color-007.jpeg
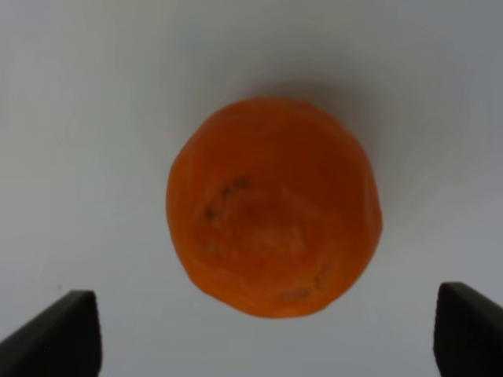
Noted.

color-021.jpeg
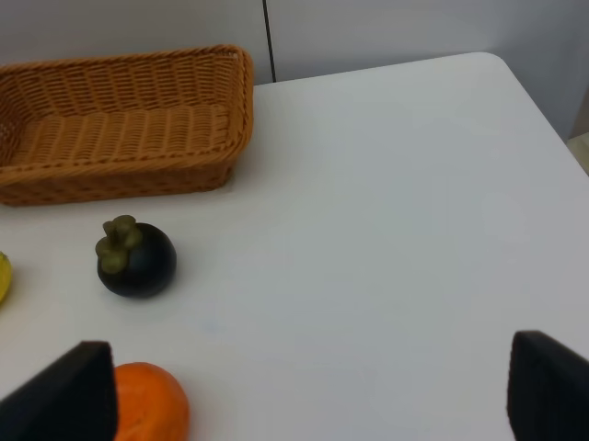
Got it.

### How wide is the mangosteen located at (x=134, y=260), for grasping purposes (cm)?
6.6cm

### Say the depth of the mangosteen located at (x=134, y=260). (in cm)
44.2cm

